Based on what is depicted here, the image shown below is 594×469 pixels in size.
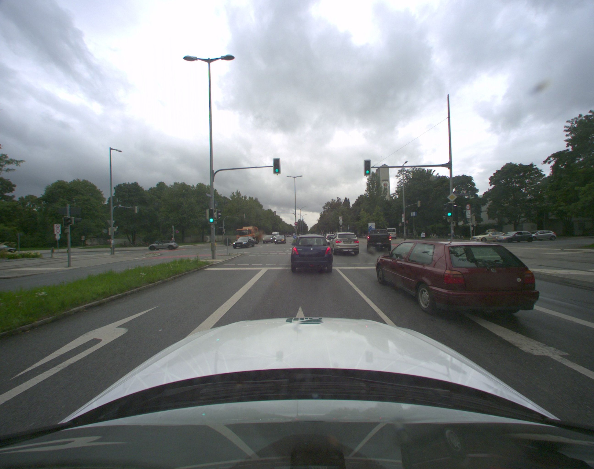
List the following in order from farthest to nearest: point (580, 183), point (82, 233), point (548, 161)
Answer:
point (82, 233)
point (548, 161)
point (580, 183)

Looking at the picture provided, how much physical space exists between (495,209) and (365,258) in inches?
1626

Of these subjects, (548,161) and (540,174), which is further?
(540,174)

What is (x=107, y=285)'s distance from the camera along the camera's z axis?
556 centimetres

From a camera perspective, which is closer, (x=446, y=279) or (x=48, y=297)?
(x=446, y=279)

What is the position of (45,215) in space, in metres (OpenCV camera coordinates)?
(-62.65, -4.31, 54.36)

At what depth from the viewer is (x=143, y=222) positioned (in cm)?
4649

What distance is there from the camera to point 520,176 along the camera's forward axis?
3673 cm

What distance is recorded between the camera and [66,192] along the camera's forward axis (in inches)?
2098

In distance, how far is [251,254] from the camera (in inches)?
662

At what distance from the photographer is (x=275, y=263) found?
1179cm

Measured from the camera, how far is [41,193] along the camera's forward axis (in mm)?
51739

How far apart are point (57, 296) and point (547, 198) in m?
33.7

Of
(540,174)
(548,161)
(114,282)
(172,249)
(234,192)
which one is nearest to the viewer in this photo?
(114,282)

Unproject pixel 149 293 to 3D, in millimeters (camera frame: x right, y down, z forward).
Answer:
(-4111, 1607, 6032)

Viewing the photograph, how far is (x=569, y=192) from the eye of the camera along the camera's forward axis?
18006 millimetres

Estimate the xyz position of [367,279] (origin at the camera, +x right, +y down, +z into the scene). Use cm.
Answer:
(219, 151, 736)

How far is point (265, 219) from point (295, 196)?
1290 inches

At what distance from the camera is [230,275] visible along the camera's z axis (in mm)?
8308

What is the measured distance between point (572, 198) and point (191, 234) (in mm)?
61862

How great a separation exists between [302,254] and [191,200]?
48298 millimetres

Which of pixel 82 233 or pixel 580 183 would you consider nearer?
pixel 580 183

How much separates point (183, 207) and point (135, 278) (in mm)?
46411
